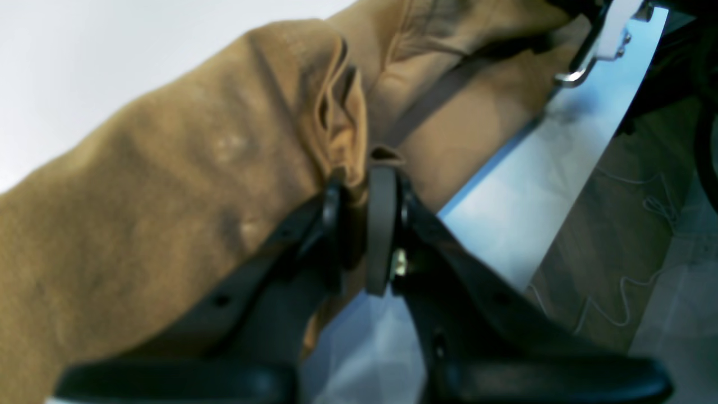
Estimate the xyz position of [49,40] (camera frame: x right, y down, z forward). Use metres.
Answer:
(-0.158, -0.082, 0.148)

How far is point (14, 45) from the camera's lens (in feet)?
0.471

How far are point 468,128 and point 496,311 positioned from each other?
152 millimetres

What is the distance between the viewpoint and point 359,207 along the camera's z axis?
0.103 m

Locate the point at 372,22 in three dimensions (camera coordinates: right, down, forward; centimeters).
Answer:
(0.4, -8.9, 14.8)

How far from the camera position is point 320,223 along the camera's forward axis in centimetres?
9.5

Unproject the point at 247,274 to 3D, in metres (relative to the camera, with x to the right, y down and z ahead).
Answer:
(-0.027, 0.016, 0.071)

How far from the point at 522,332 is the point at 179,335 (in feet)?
0.202

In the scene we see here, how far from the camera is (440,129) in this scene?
181 mm

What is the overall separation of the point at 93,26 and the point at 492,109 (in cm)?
22.9

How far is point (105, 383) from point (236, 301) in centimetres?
2.4

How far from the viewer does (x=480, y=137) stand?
191 mm

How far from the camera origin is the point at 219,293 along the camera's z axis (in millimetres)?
65

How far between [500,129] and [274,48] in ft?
0.474

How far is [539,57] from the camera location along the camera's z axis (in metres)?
0.208

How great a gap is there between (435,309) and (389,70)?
11.8cm

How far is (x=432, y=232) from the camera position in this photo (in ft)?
0.290

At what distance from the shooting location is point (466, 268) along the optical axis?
7.1cm
